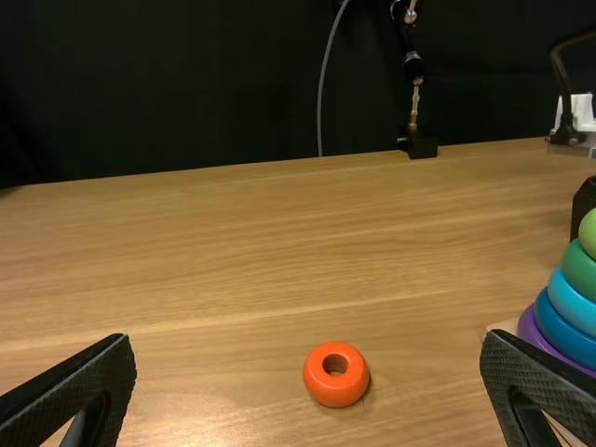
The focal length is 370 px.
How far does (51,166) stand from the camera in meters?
0.684

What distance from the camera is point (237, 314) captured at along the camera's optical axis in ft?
1.018

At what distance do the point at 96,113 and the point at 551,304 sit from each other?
71.4 centimetres

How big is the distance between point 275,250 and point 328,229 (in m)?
0.070

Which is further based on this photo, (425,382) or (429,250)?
(429,250)

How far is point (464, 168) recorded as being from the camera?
55.0 cm

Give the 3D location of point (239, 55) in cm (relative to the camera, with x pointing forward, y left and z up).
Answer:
(62.4, 10.5, 28.7)

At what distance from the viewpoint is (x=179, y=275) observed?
0.361 m

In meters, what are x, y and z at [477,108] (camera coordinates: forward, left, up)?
(0.752, -0.366, 0.235)

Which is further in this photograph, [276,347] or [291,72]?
[291,72]

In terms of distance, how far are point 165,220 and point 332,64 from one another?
15.97 inches

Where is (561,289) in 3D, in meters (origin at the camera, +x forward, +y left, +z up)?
(0.206, -0.149, -0.039)

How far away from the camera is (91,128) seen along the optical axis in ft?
2.157

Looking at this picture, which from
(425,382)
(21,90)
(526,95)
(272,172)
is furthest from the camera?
(526,95)

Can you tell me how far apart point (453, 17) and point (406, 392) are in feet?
2.243

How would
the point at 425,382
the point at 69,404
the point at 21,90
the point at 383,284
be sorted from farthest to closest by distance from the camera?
the point at 21,90
the point at 383,284
the point at 425,382
the point at 69,404

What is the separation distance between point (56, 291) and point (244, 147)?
43.3 centimetres

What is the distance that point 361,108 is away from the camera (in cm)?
69.1

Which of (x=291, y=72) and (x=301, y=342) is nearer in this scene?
(x=301, y=342)

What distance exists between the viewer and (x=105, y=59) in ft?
1.981

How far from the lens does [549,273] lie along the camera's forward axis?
0.333 metres

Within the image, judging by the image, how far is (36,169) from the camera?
681 mm

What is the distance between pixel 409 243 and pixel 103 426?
1.160 ft
